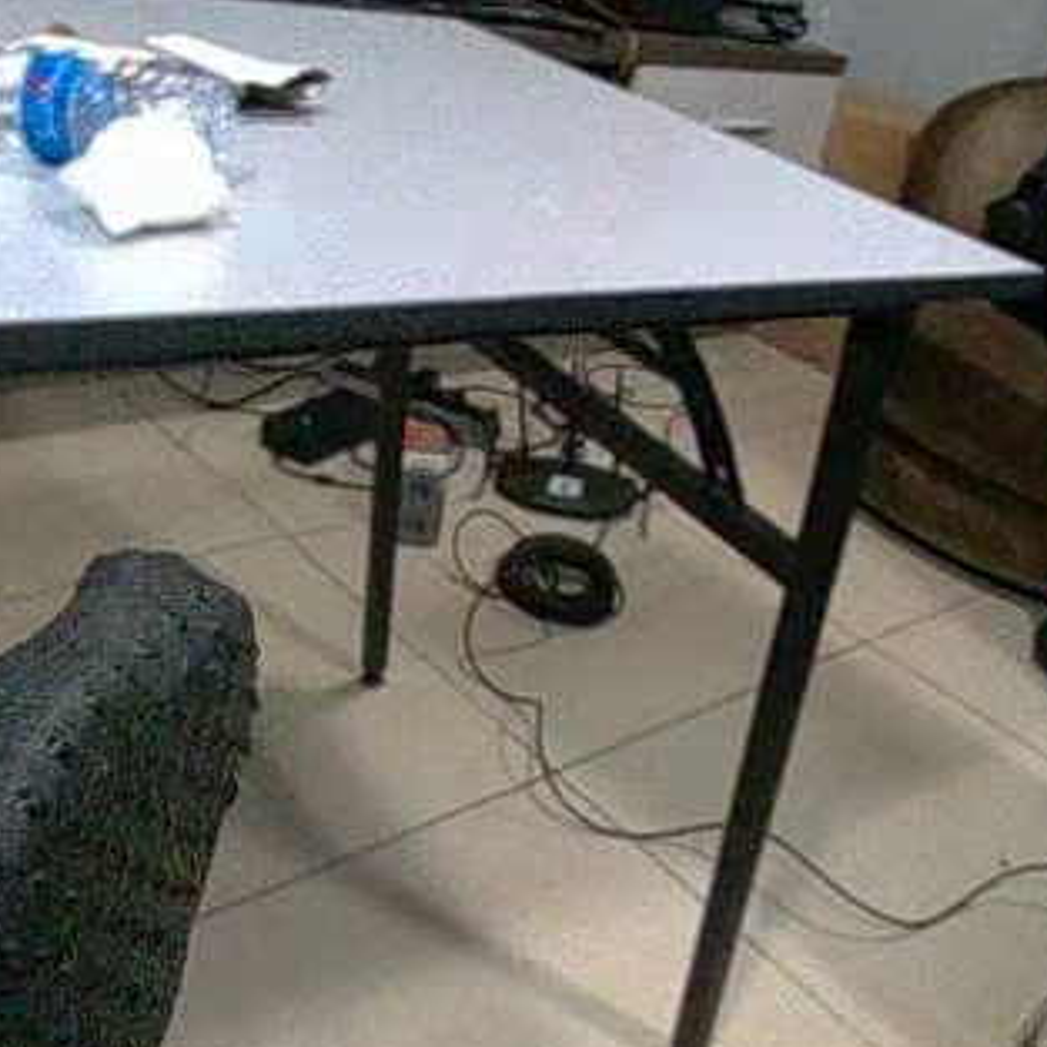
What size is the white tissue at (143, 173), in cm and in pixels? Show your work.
Physical size ≈ 5.0 cm
Edge pixels: (102, 132), (191, 222)
Size in pixels = sqrt((191 - 102)^2 + (222 - 132)^2) = 127 px
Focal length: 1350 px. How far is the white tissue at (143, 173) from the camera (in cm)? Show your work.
Distance = focal length * physical size / size in pixels = 1350 * 5.0 / 127 = 53.1 cm
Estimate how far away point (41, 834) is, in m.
0.068
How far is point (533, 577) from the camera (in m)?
1.641
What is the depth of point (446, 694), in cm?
145.1
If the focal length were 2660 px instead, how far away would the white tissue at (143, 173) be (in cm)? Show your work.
Distance = focal length * physical size / size in pixels = 2660 * 5.0 / 127 = 104.7 cm
